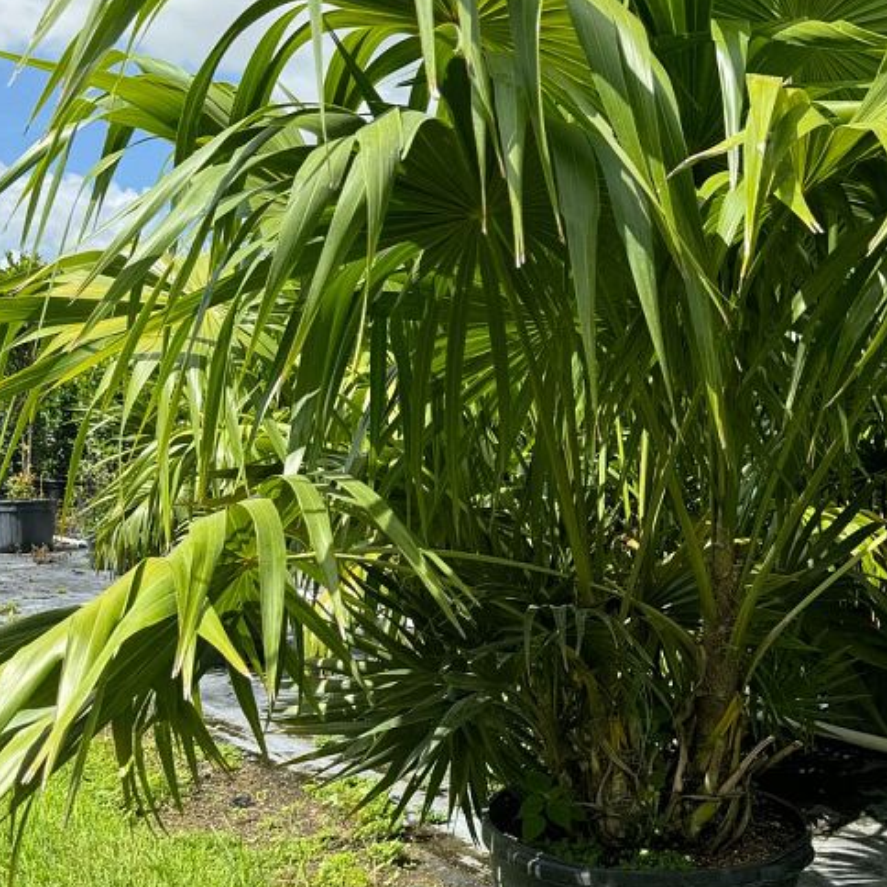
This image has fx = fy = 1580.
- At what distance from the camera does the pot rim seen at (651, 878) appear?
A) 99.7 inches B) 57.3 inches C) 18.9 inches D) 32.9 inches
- A)
